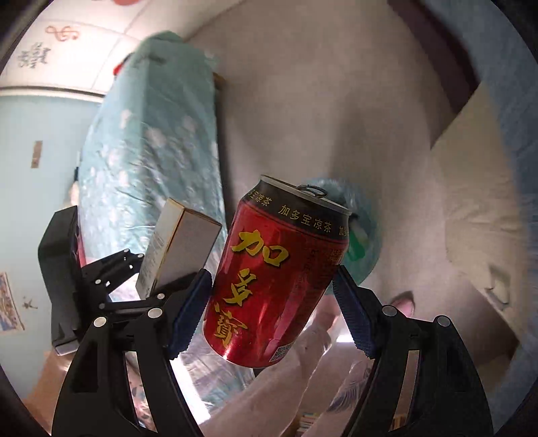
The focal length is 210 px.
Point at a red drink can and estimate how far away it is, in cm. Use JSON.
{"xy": [286, 242], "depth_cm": 8.4}
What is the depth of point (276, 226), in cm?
8.5
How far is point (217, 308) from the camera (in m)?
0.099
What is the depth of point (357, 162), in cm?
62.5
